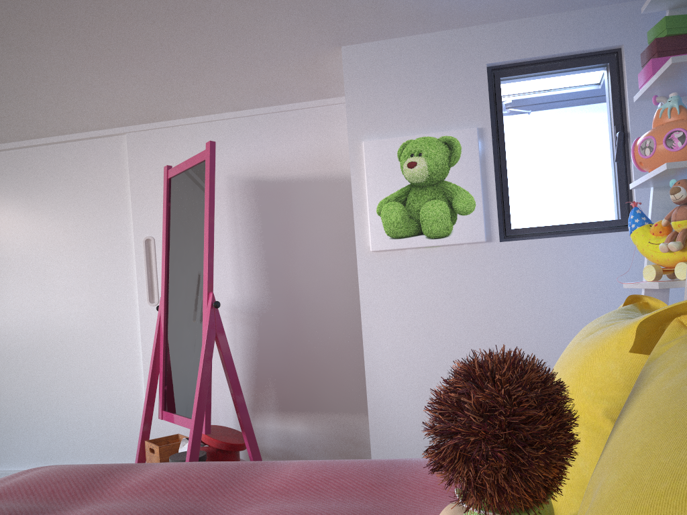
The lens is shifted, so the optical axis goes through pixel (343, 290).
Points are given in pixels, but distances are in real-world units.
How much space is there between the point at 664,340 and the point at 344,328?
2.13 metres

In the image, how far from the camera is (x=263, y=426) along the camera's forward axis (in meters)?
2.87

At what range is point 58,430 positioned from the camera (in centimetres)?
310

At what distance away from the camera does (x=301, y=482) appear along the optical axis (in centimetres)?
122

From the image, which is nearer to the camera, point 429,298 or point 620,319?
point 620,319

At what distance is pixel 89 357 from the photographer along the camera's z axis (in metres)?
3.07

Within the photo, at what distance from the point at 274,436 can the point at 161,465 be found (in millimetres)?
1405

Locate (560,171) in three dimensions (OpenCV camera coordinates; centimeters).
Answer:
(84, -46, 230)

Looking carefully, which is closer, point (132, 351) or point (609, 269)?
point (609, 269)

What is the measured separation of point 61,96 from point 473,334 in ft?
6.93

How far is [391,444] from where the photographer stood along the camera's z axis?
2377 mm

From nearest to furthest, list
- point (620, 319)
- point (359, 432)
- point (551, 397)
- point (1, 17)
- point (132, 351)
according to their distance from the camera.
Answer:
1. point (551, 397)
2. point (620, 319)
3. point (1, 17)
4. point (359, 432)
5. point (132, 351)

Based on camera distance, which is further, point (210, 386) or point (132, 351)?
point (132, 351)

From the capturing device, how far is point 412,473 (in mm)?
1249

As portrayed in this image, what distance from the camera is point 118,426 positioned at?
3038 millimetres

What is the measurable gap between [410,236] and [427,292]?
23cm

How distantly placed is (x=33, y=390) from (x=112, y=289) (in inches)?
27.8

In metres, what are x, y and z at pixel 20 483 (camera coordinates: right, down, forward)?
(-0.76, 0.45, 1.39)

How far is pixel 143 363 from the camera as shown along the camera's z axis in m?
2.98

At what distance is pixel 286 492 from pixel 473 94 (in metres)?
1.73

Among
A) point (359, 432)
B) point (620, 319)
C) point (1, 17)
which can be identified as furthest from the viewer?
point (359, 432)

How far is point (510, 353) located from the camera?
644 millimetres

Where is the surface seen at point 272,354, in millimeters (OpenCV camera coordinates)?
(-340, 309, 2854)
